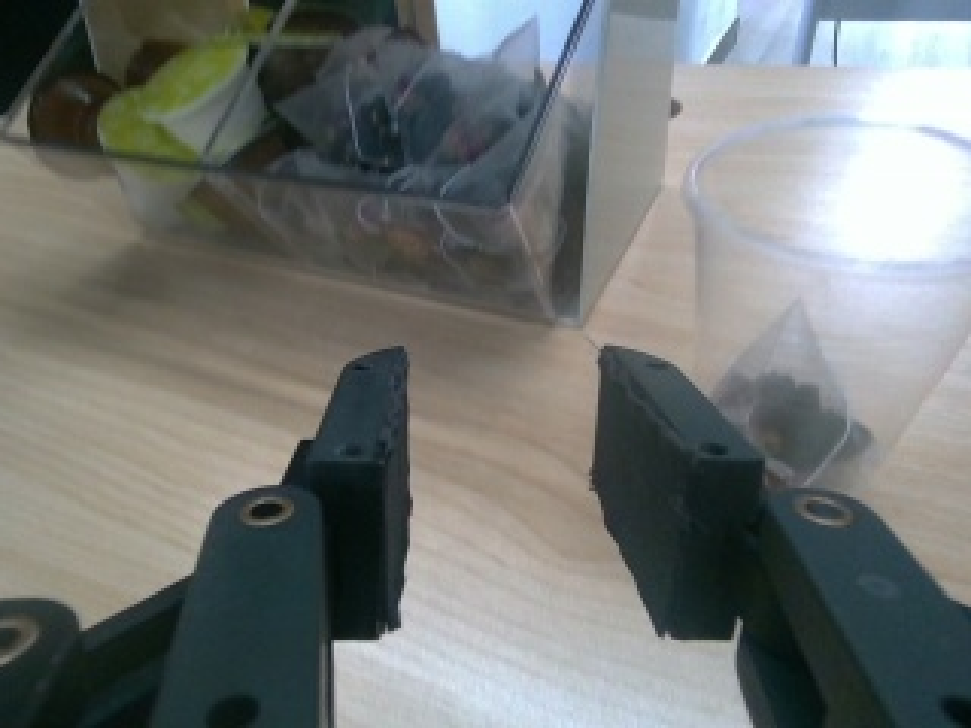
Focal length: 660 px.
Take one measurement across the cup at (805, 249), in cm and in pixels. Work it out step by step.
Physical span ≈ 7.1 cm
Endpoints: (693, 161), (948, 361)
Span in the image = √((948 - 693)² + (361 - 161)²) = 324 px
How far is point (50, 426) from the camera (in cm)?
26.3
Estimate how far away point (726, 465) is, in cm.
7.2
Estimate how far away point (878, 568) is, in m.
0.061
